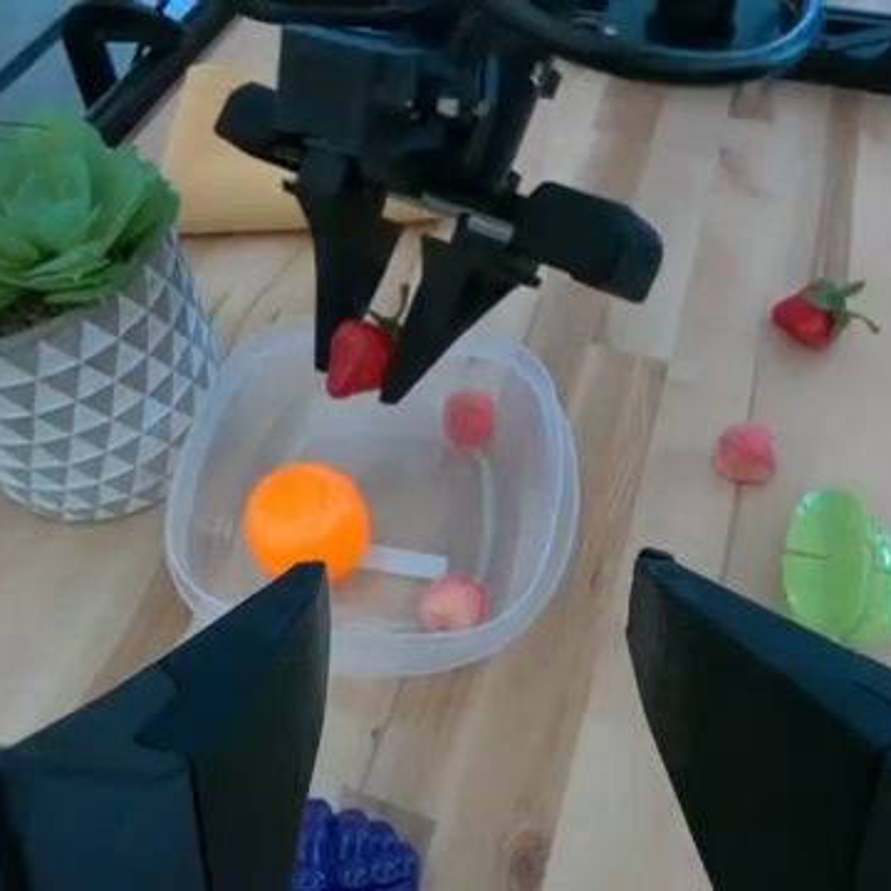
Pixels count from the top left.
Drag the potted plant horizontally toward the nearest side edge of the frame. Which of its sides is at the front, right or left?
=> left
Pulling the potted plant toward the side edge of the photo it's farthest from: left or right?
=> right
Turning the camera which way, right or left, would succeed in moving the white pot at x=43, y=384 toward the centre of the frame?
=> left
